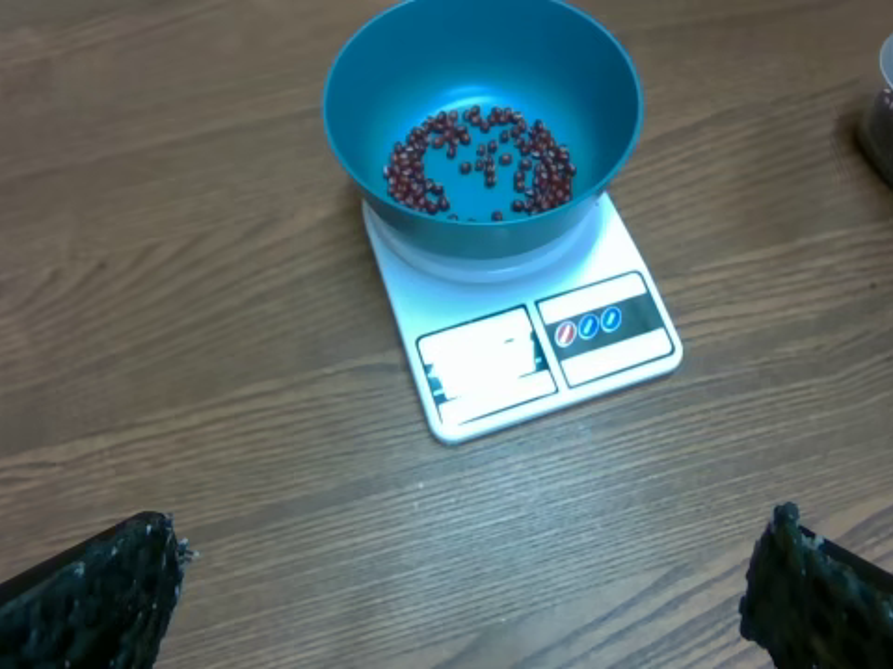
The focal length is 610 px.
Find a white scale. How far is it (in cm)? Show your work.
Pixel: (536, 327)
Endpoints: (399, 327), (637, 252)
Apparent span = sqrt((637 - 399)^2 + (327 - 252)^2) = 250 px
Real span ≈ 15.0 cm
Depth = focal length * real span / apparent span = 610 * 15.0 / 250 = 36.6 cm
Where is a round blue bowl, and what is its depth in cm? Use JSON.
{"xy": [449, 54], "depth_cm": 37.3}
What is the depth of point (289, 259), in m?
0.39
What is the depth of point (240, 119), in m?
0.45
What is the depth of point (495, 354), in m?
0.34
